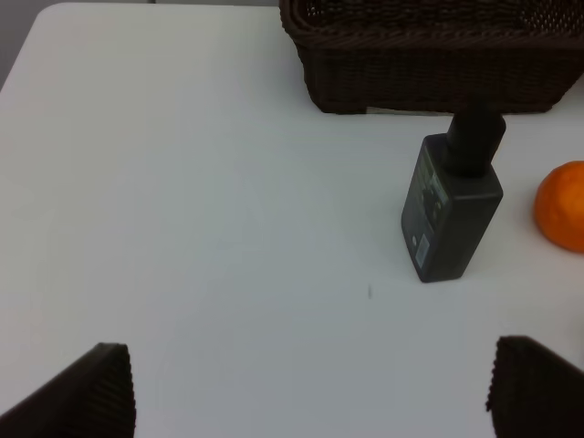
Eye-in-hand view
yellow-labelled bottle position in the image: Can't see any yellow-labelled bottle.
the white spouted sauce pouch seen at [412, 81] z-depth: Not in this picture.
dark bottle pixel: [451, 209]
